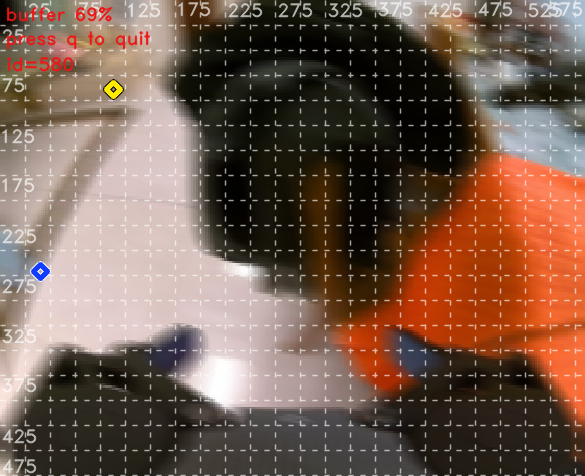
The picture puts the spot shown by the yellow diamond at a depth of 71.3 inches.
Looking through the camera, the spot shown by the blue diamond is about 42.1 inches away.
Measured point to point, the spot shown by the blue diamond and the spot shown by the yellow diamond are 60.4 inches apart.
